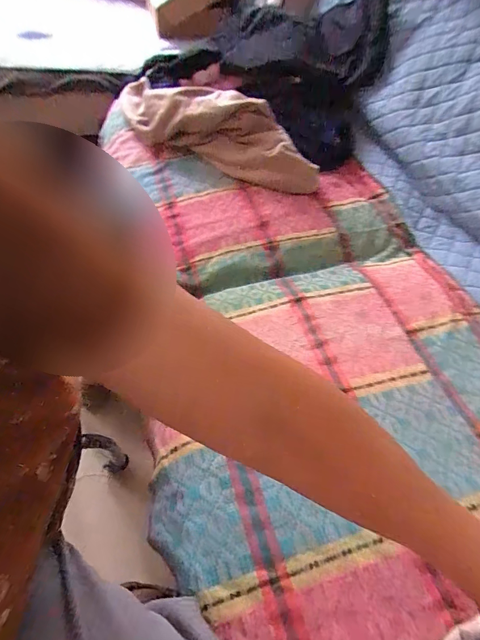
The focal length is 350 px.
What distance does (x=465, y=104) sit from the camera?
0.64 metres

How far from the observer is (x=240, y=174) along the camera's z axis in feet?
2.57

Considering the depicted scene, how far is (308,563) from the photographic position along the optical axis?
36.9cm

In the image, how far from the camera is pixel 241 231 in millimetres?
658

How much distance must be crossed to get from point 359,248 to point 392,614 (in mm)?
548

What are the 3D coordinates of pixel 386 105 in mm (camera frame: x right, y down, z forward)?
(322, -473, 779)

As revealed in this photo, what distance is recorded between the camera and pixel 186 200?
726mm

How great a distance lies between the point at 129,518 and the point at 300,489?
577mm

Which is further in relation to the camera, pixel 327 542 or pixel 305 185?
pixel 305 185

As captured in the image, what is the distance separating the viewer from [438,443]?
0.44 m

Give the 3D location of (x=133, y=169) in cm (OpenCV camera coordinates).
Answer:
(-24.3, -34.5, 81.0)

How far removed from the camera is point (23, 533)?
0.29m

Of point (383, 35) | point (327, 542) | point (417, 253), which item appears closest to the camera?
point (327, 542)

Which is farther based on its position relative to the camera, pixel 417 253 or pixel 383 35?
pixel 383 35

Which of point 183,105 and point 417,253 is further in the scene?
point 183,105

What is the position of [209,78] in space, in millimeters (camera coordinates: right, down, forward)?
(-79, -618, 906)

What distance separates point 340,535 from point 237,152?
0.72 metres

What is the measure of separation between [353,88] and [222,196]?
1.552 ft

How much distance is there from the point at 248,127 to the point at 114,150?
1.292ft

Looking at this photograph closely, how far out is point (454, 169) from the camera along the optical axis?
0.65 m

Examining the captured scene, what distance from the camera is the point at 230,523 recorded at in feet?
1.29

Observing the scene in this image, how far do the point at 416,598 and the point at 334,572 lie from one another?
81 millimetres

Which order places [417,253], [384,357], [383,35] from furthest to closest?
[383,35] → [417,253] → [384,357]
